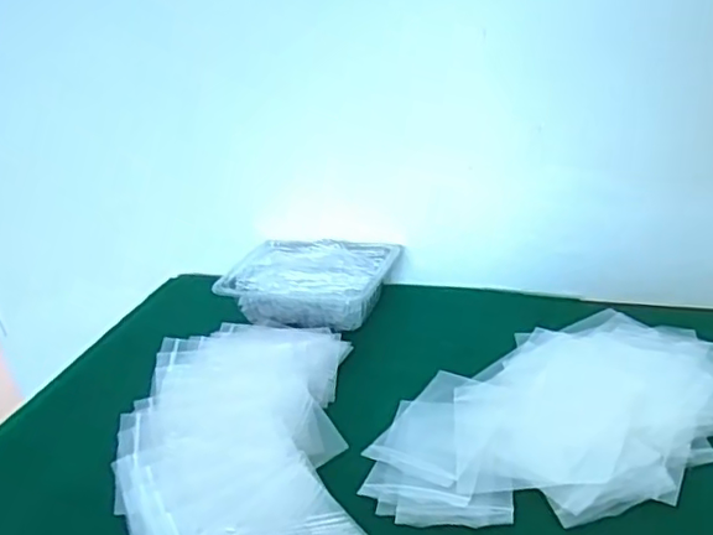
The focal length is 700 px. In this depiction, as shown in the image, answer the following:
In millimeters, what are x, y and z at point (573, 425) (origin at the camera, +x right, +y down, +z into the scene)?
(166, 121, 538)

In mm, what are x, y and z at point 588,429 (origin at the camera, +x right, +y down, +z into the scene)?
(175, 122, 530)

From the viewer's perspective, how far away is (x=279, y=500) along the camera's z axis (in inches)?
20.09

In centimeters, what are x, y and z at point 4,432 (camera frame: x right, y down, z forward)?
(-32.1, 15.1, 64.3)

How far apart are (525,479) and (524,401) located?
8.1cm

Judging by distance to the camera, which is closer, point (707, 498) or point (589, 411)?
point (707, 498)

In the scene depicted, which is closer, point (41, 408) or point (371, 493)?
point (371, 493)

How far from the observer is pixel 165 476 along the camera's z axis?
530mm

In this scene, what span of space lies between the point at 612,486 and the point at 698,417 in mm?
97

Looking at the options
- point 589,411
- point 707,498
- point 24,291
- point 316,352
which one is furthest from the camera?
point 24,291

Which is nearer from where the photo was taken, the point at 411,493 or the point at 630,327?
the point at 411,493

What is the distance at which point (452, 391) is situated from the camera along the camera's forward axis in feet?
1.985

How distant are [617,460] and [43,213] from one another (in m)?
0.859

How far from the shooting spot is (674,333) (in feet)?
2.053

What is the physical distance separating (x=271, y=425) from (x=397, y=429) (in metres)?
0.104

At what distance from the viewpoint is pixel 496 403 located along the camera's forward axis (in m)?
0.580

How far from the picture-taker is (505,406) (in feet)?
1.880

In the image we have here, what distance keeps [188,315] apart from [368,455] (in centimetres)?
36.1

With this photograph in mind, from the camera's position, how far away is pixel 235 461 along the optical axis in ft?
1.768

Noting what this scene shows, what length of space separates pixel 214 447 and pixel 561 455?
264 mm

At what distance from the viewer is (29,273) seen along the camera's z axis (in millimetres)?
1061

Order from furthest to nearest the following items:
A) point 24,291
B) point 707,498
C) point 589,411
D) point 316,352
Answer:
point 24,291, point 316,352, point 589,411, point 707,498

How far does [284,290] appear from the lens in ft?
2.370
